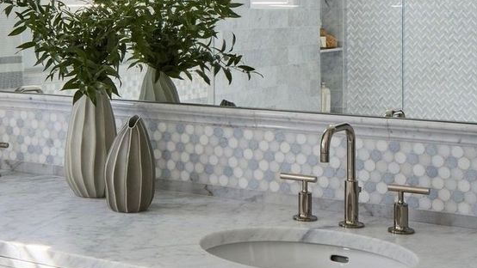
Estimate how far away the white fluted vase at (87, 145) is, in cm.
223.2
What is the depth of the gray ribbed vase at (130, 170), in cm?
207.4
